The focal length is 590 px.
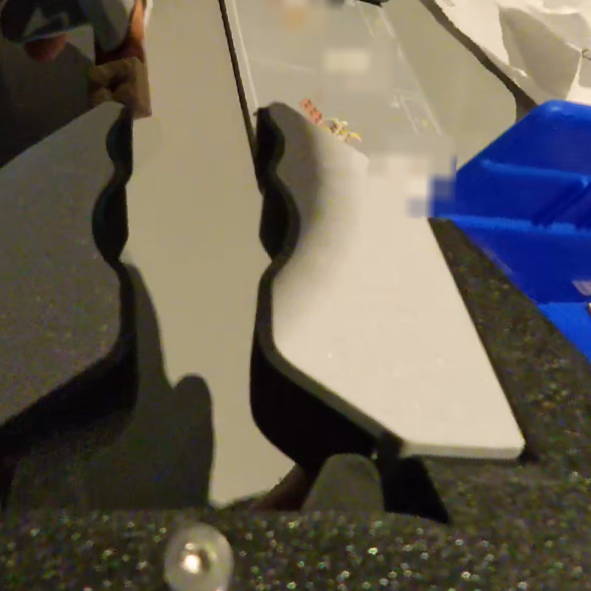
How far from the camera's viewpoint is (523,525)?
0.067m

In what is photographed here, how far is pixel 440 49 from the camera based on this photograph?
1.330 feet

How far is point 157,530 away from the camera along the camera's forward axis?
0.057 meters

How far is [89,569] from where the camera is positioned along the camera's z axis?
2.12 inches

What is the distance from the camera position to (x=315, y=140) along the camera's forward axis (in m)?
0.111

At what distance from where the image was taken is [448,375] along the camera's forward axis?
78 millimetres

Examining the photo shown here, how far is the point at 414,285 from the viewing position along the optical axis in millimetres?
88

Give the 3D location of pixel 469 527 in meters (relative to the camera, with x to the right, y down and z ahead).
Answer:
(0.015, 0.020, 0.066)

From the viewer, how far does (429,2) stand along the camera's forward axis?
441 millimetres

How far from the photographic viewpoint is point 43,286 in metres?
0.078
